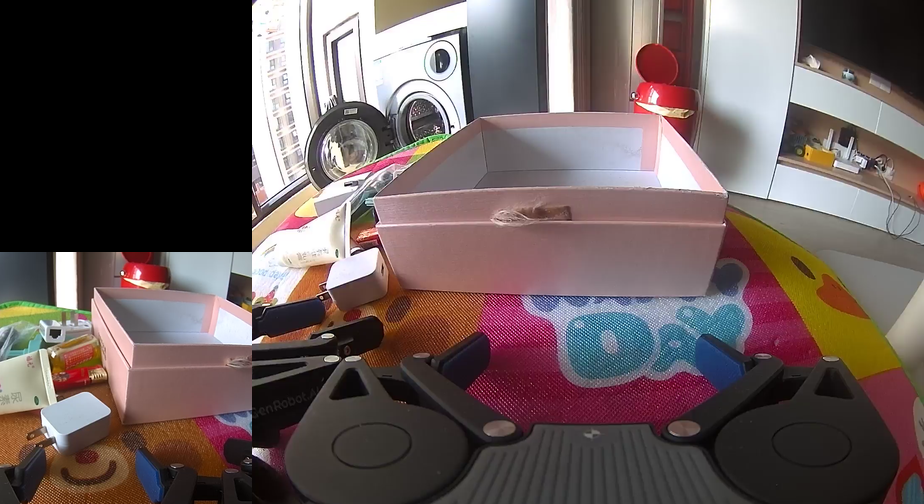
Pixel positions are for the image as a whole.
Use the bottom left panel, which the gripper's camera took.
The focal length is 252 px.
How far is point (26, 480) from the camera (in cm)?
9.8
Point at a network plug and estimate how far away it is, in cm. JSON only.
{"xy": [62, 327], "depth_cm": 26.4}
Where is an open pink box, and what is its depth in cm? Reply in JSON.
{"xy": [207, 378], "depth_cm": 18.2}
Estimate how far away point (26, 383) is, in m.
0.187
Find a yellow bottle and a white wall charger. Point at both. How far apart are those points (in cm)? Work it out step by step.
Yellow bottle: pixel (74, 353), depth ≈ 26.1 cm
White wall charger: pixel (76, 423), depth ≈ 17.0 cm
Offset in the image plane ≈ 6.3 cm
Depth offset = 26.1 - 17.0 = 9.1 cm
Straight-line distance = √(offset in the image plane² + depth offset²) = √(6.3² + 9.1²) = 11.1 cm
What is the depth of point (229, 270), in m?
1.311
